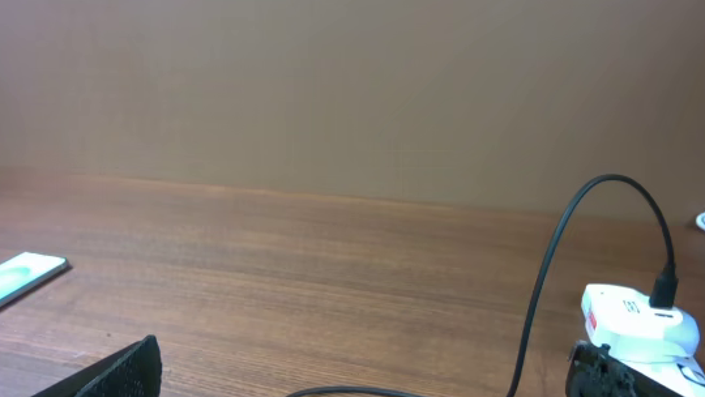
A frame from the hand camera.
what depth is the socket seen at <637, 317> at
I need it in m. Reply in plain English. The camera is separated from the socket seen at <637, 317> by 0.30 m.
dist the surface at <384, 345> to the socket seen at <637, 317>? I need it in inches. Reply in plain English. The Euclidean distance from the surface at <384, 345> to the socket seen at <637, 317> measures 8 in.
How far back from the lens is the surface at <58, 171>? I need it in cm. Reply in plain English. The depth of the surface at <58, 171> is 78 cm.
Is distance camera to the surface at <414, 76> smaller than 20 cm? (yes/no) No
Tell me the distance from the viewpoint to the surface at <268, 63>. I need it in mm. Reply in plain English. The surface at <268, 63> lies at roughly 603 mm from the camera.
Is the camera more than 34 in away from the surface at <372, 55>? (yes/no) No
